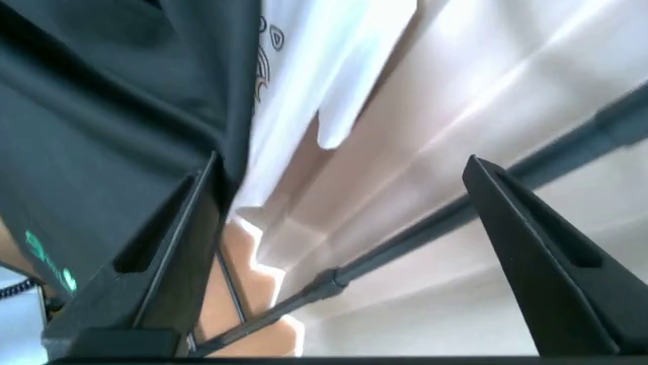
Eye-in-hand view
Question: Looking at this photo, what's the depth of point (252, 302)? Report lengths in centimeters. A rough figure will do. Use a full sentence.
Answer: Looking through the camera, point (252, 302) is about 112 centimetres away.

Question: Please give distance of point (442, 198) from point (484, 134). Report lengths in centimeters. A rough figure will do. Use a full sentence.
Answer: The distance of point (442, 198) from point (484, 134) is about 14 centimetres.

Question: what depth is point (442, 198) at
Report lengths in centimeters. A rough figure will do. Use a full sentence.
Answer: Looking through the camera, point (442, 198) is about 52 centimetres away.

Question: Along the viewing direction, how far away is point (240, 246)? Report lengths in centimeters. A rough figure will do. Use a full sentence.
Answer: The image puts point (240, 246) at a depth of 117 centimetres.

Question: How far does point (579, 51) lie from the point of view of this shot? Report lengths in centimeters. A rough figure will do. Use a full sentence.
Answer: Looking through the camera, point (579, 51) is about 30 centimetres away.

